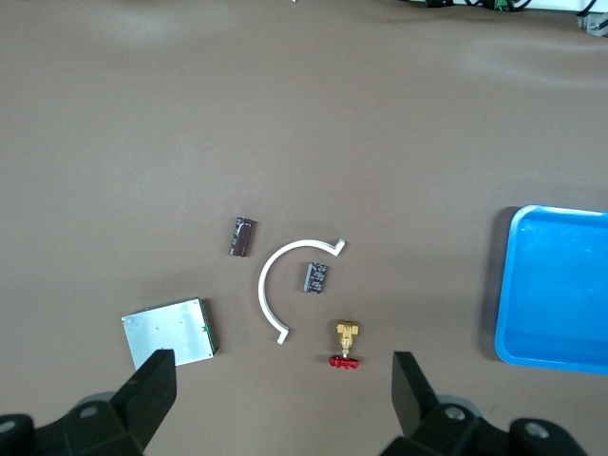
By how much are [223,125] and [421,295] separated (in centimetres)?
43.8

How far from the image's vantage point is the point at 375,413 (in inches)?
24.90

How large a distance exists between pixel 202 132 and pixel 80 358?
44.2 cm

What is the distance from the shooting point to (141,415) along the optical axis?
121 millimetres

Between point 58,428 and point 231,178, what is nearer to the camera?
point 58,428

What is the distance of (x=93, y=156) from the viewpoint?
61.4 cm

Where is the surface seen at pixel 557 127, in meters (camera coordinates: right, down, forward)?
(0.419, -0.175, 0.611)

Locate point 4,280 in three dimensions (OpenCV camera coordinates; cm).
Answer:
(-51.6, 8.3, 62.2)

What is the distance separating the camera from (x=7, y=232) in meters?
0.619

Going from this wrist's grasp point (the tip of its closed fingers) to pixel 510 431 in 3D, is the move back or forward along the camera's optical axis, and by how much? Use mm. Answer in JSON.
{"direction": "back", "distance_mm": 66}

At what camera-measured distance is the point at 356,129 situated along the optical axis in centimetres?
61.2

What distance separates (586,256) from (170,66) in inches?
30.24

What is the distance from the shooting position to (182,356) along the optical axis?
23.27 inches

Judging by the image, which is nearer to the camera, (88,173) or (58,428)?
(58,428)

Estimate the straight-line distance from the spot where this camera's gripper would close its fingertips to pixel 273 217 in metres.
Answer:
0.465

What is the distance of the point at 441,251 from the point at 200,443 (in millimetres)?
531

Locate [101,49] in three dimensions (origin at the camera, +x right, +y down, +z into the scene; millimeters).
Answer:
(-343, -303, 607)

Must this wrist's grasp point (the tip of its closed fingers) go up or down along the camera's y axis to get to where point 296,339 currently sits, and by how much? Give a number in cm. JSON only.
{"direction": "down", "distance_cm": 12.1}

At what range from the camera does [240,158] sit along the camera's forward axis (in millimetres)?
615

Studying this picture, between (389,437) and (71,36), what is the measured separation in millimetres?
866

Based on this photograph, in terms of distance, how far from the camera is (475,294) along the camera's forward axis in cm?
62.2

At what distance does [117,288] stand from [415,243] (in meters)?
0.512

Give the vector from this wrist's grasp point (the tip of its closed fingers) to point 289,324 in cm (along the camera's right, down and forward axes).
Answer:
(-2.0, 9.5, 46.2)

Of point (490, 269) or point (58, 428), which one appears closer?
point (58, 428)

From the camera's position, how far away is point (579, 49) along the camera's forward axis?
0.606 m
